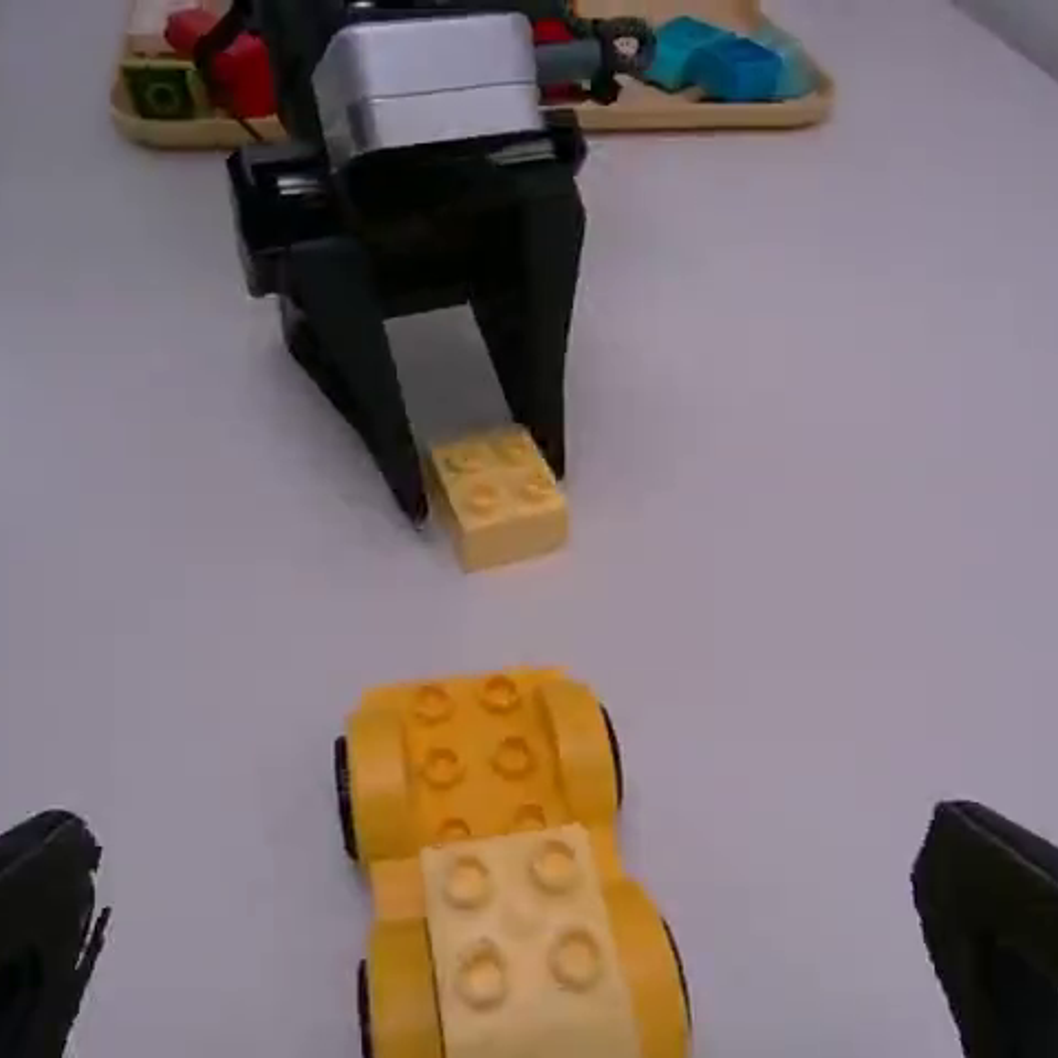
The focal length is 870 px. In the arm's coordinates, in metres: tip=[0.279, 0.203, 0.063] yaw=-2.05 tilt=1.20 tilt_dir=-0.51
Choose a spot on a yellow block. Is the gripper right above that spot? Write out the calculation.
Yellow block: at (499, 501)
Going straight down, the gripper lands at: (488, 1010)
Offset right in the image ≈ 0.002 m
Offset up in the image ≈ 0.136 m
Image right, in the arm's axes = (cos(yaw), sin(yaw)) = (cos(-2.05), sin(-2.05)) = (-0.461, -0.887)
Image up, in the arm's axes = (-sin(yaw), cos(yaw)) = (0.887, -0.461)
Move = offset right × image right + offset up × image up = 0.002 × (-0.461, -0.887) + 0.136 × (0.887, -0.461) = (0.120, -0.064) m
Target = tip + move = (0.279, 0.203) + (0.120, -0.064) = (0.399, 0.139) m
Distance to move = √(0.120² + (-0.064)²) = 0.136 m
Lined up (within 0.02 m)? 0.136 ≥ 0.02, so no
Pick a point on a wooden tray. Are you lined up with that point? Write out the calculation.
Wooden tray: at (646, 109)
Going straight down, the gripper lands at: (488, 1010)
Offset right in the image ≈ 0.076 m
Offset up in the image ≈ 0.420 m
Image right, in the arm's axes = (cos(yaw), sin(yaw)) = (cos(-2.05), sin(-2.05)) = (-0.461, -0.887)
Image up, in the arm's axes = (-sin(yaw), cos(yaw)) = (0.887, -0.461)
Move = offset right × image right + offset up × image up = 0.076 × (-0.461, -0.887) + 0.420 × (0.887, -0.461) = (0.338, -0.261) m
Target = tip + move = (0.279, 0.203) + (0.338, -0.261) = (0.617, -0.058) m
Distance to move = √(0.338² + (-0.261)²) = 0.427 m
Lined up (within 0.02 m)? 0.427 ≥ 0.02, so no
